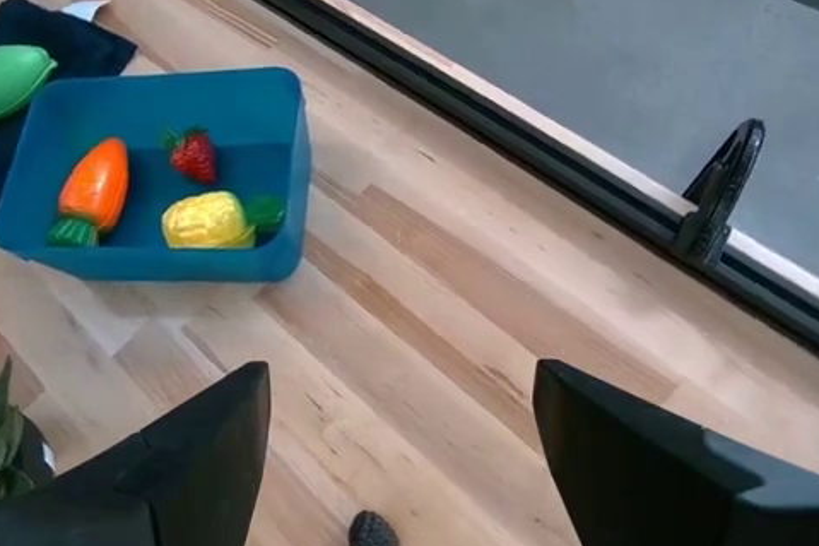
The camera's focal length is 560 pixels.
(1) In terms of the image's left and right, which way does the blue tupperware go to reach the carrot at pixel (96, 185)?
Options: right | left
Solution: left
(2) For reaching the carrot, does the blue tupperware go up or down in the picture?
Options: down | up
Solution: down
(3) where is the small red strawberry at pixel (192, 149) relative to the carrot at pixel (96, 185) in camera left/right, up/down, forward/back terms?
Options: 6.4 centimetres right, 2.5 centimetres down and 0.3 centimetres forward | 6.4 centimetres right, 2.5 centimetres up and 0.3 centimetres forward | 6.4 centimetres left, 2.5 centimetres up and 0.3 centimetres forward | 6.4 centimetres left, 2.5 centimetres down and 0.3 centimetres forward
Solution: 6.4 centimetres right, 2.5 centimetres up and 0.3 centimetres forward
